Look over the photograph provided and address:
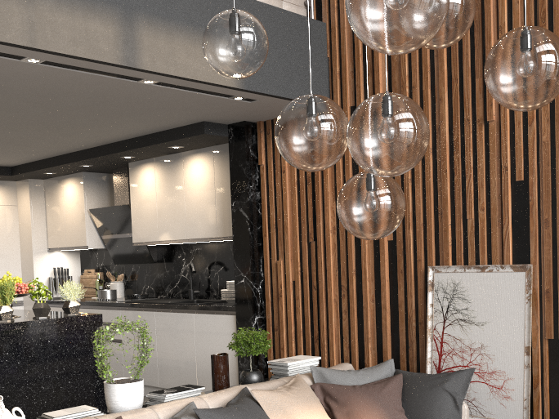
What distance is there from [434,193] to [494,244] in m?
0.56

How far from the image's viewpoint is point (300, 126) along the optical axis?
2.20m

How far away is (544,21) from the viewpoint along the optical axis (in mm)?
4255

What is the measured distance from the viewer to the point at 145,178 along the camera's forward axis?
7122 millimetres

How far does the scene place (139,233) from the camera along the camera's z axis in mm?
7194

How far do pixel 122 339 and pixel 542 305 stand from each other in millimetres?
4322

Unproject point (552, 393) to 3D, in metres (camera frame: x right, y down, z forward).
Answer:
(1.64, 1.10, 4.15)

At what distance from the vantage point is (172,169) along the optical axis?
683cm

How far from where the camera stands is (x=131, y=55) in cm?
417

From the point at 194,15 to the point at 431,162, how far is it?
1.76 meters

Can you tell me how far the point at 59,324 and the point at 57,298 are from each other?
10.3 feet

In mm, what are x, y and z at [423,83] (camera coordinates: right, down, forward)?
(953, -821, 4818)

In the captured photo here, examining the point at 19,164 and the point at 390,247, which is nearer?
the point at 390,247

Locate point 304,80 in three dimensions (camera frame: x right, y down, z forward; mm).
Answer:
(180, -903, 5208)

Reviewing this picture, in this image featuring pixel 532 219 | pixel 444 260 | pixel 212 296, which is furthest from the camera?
pixel 212 296

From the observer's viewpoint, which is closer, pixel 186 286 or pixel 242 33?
pixel 242 33

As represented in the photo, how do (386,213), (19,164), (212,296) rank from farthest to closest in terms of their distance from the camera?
(19,164) > (212,296) > (386,213)

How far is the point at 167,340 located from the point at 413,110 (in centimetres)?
499

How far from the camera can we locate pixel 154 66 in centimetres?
427

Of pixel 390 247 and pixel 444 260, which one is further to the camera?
pixel 390 247

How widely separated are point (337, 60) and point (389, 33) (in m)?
3.79

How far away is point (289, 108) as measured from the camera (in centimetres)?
224

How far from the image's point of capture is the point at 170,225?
684 centimetres
